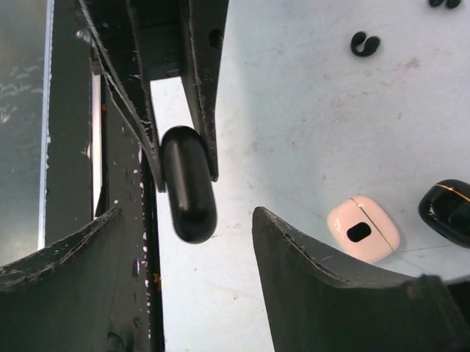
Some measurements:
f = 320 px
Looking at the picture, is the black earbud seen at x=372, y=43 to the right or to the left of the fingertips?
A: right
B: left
A
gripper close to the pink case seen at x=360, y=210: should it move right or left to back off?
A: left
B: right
A
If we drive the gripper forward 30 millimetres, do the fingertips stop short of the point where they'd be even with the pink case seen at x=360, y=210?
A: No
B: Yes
B
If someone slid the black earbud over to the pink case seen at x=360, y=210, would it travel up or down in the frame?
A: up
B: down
B
